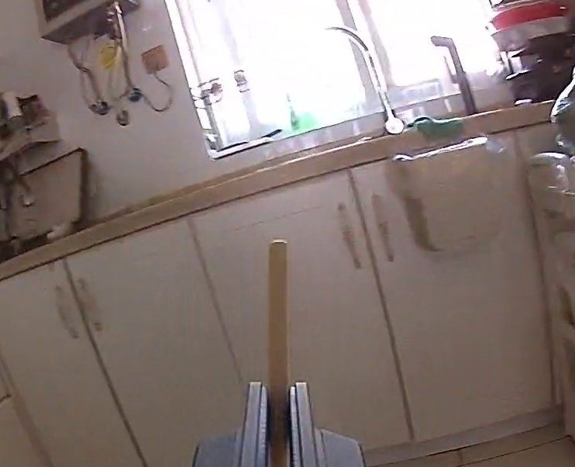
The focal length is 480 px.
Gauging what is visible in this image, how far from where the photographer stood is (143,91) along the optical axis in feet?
5.215

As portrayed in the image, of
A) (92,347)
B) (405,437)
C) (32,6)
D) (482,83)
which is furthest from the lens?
(32,6)

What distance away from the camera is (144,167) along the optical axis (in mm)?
1622

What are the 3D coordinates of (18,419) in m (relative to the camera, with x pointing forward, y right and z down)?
(1.197, -0.820, 0.545)

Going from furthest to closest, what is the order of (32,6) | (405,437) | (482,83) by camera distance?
(32,6) > (482,83) > (405,437)

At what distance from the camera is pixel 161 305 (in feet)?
3.606

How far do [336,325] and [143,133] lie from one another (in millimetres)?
1011

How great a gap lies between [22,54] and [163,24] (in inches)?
24.85

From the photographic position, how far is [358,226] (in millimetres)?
1000

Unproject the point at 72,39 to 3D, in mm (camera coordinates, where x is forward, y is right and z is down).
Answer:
(1561, -799, -752)

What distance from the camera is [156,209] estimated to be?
3.524 feet

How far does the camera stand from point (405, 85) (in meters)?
1.534

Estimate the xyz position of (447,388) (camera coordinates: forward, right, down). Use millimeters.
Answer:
(1020, 375, 353)

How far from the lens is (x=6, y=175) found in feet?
5.268

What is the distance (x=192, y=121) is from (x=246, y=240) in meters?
0.714

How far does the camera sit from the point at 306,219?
1018 millimetres

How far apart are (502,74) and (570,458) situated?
1.178 m

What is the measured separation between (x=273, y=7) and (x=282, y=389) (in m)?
1.699

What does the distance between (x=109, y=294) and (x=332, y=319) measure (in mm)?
548

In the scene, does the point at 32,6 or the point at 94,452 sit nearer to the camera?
the point at 94,452

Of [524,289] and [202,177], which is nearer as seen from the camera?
[524,289]

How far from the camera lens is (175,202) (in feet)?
3.491

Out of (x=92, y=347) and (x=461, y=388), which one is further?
(x=92, y=347)
